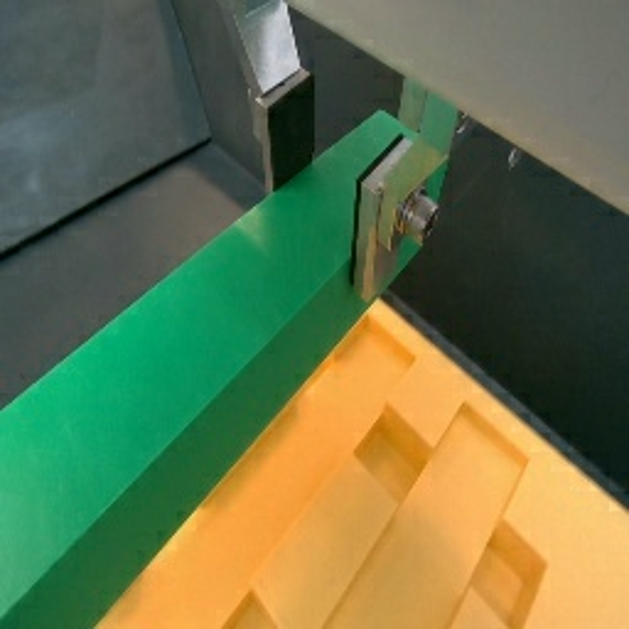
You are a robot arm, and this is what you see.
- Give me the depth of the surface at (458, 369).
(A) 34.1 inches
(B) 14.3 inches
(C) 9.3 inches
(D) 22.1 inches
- C
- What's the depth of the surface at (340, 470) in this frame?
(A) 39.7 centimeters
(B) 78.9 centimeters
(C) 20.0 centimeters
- C
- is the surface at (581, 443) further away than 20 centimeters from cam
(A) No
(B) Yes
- B
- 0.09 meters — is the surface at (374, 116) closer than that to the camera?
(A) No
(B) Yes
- A
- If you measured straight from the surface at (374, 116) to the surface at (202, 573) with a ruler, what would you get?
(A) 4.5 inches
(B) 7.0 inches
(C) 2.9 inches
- B
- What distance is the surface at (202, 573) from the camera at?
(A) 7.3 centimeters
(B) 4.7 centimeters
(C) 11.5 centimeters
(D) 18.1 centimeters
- D
